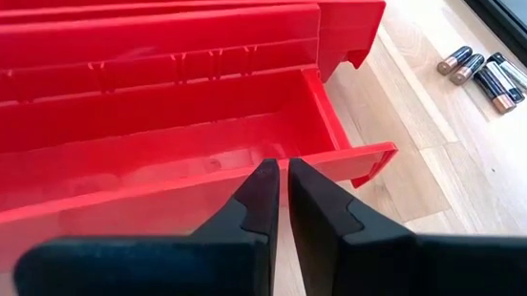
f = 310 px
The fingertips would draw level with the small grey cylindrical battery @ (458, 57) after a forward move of 0.235 metres.
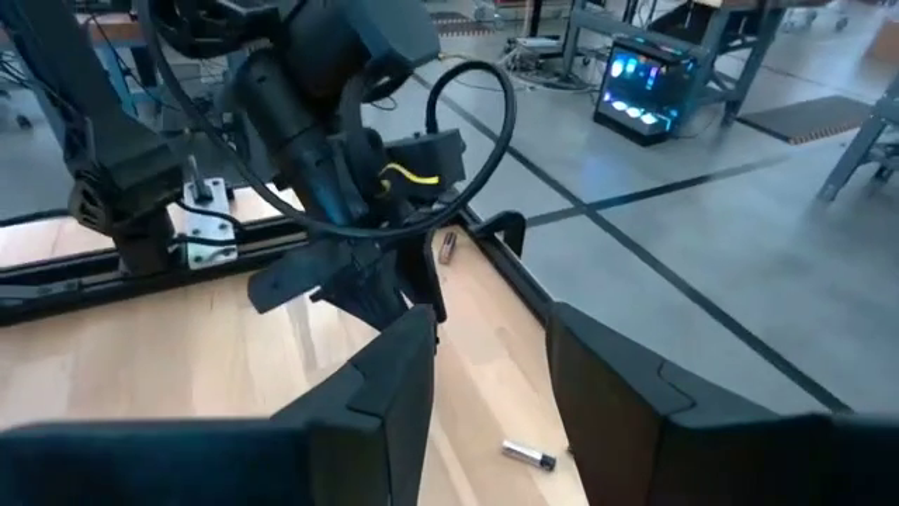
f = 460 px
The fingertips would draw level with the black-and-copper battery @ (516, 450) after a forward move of 0.192 metres.
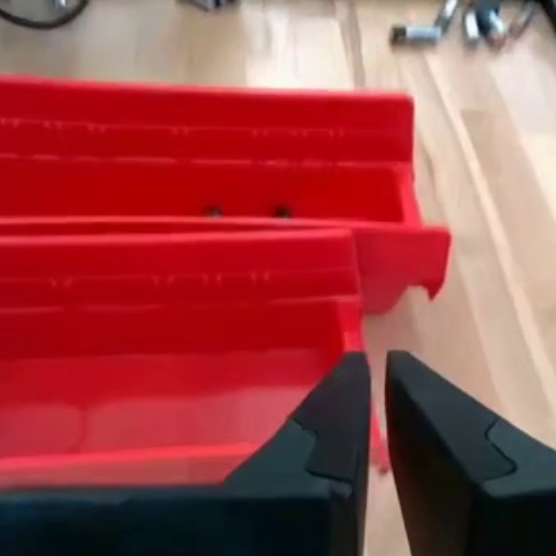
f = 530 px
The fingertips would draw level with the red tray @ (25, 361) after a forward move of 0.168 metres.
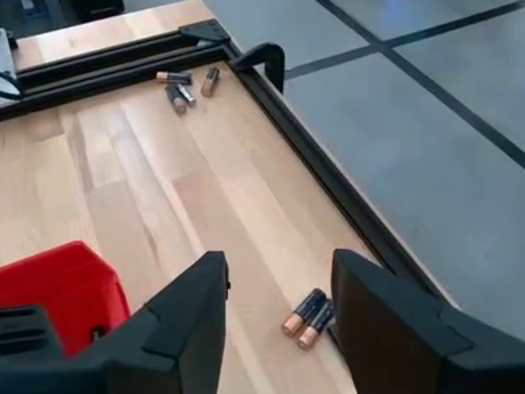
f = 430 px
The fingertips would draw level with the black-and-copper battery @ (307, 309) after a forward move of 0.222 metres.
